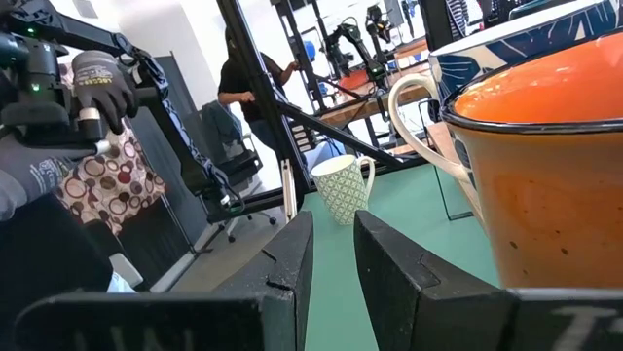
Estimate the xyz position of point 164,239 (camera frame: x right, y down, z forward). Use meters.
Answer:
(-0.984, 0.420, 2.091)

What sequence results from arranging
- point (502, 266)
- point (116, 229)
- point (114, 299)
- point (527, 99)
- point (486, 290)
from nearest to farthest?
point (114, 299), point (486, 290), point (502, 266), point (527, 99), point (116, 229)

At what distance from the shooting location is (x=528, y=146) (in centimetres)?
6.9

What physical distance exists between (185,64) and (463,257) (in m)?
2.738

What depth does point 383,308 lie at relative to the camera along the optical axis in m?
0.079

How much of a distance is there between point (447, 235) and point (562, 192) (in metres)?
0.399

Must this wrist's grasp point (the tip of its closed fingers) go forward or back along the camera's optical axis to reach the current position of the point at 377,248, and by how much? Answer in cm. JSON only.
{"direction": "back", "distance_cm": 2.8}

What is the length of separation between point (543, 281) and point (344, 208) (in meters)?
0.452

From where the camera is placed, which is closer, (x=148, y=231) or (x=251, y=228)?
(x=148, y=231)

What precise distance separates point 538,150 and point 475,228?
40.9cm

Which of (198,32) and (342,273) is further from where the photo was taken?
(198,32)

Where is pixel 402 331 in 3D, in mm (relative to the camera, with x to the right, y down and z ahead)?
(19, 33, 68)

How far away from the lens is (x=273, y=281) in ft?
0.201

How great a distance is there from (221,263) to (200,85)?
4.898 feet

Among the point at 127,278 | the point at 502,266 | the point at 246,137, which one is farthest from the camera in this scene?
the point at 246,137

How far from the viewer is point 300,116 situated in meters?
0.647

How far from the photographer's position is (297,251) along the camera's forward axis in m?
0.075

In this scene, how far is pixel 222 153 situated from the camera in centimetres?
232.5

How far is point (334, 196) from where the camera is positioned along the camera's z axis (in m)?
0.536

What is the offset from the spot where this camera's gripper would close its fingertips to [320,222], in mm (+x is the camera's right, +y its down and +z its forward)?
(5, 70, 495)

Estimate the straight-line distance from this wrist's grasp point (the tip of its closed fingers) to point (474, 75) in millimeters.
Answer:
108

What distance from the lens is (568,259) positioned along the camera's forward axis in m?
0.081

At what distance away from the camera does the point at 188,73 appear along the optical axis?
8.590 ft

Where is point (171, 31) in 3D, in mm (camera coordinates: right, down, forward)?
(-1157, -1184, 2588)

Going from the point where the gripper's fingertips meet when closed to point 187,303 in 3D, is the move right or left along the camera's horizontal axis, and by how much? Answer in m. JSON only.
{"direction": "left", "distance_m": 0.025}

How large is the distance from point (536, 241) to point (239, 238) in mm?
2331
